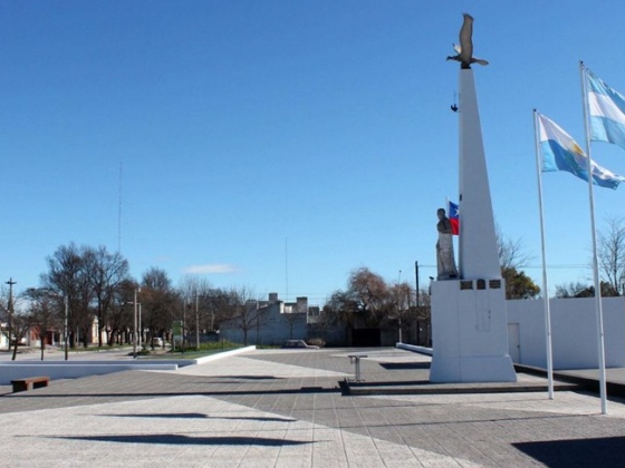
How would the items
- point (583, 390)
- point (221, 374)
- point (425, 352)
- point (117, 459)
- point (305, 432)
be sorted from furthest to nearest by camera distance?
point (425, 352)
point (221, 374)
point (583, 390)
point (305, 432)
point (117, 459)

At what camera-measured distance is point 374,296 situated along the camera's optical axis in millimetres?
72700

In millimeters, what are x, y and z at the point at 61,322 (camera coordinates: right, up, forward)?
(-23183, -8216, 70443)

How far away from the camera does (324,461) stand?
31.9 feet

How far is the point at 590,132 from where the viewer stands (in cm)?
1489

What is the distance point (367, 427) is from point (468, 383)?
26.2 ft

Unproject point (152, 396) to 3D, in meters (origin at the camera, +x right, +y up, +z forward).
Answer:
(-3.95, -4.01, 18.86)

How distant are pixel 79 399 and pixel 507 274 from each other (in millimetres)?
38831

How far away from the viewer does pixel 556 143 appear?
55.5 ft

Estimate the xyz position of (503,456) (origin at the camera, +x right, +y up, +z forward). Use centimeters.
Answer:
(244, -284, 992)

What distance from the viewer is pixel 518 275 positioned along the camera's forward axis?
5980cm

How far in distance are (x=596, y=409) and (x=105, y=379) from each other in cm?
1553

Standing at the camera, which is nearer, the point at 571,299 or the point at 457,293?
the point at 457,293

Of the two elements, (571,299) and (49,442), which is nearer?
(49,442)

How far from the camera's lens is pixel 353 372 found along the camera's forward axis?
2735cm

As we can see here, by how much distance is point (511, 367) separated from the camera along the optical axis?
20996 mm

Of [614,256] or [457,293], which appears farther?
[614,256]

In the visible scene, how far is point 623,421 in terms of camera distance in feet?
43.3

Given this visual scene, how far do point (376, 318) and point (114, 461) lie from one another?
63.7 m

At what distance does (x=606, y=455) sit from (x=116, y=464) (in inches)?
244

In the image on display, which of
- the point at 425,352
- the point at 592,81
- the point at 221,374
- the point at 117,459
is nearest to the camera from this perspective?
the point at 117,459

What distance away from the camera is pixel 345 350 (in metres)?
53.0

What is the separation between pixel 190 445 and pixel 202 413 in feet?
12.8
